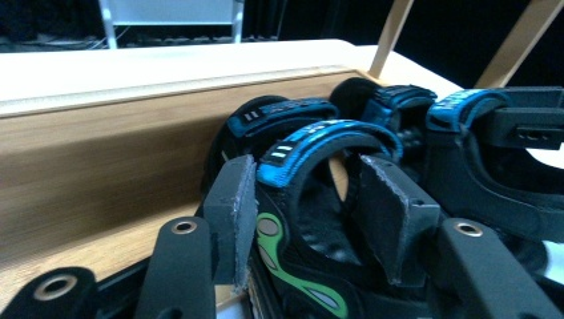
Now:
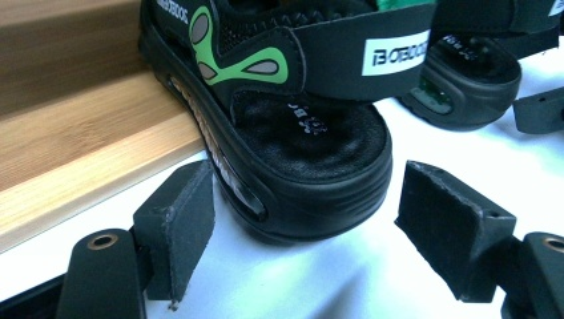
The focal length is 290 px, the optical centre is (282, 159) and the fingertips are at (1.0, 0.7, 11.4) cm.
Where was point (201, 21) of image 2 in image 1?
[270, 224]
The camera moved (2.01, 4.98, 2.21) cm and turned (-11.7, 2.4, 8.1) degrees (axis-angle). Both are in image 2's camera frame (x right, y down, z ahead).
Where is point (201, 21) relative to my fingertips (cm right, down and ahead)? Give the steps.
Same point in image 1: (270, 224)
Lens distortion: small
Corrected for the turn = (270, 224) rotated by (11.7, -2.4, -8.1) degrees = (263, 166)
Disparity in y = 166 - 21 = 145 px
Pixels from centre = 166 - 159 = 7 px
Depth = (focal length × move down - pixels from centre × move ahead) / disparity = (290 × 4.98 - 7 × 2.21) / 145 = (1444.2 - 15.47) / 145 = 1428.73 / 145 = 9.9 cm
Right of the camera = (x - centre x) × depth / focal length = (201 - 282) × 9.9 / 290 = -2.8 cm
Down from the camera = (y - centre y) × depth / focal length = (21 - 159) × 9.9 / 290 = -4.7 cm
From the fingertips = (right, down, depth) - fingertips = (-2.8, -4.7, 9.9) - (1.0, 0.7, 11.4) = (-3.8, -5.4, -1.5) cm
Would closing now pinch that exact spot? no
